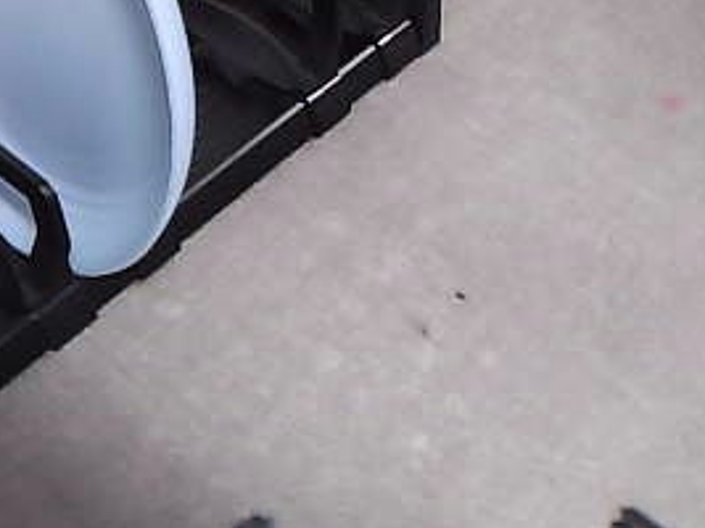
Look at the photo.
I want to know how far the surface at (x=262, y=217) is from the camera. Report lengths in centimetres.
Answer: That's 55.0 cm.
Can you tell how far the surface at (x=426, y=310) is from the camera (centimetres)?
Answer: Close to 51.5 cm.
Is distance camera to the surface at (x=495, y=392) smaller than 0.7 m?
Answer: yes
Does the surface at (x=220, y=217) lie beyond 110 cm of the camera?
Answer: no
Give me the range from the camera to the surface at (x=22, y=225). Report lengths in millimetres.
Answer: Somewhere near 518 mm.
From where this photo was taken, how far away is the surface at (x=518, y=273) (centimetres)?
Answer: That's 52.4 cm.
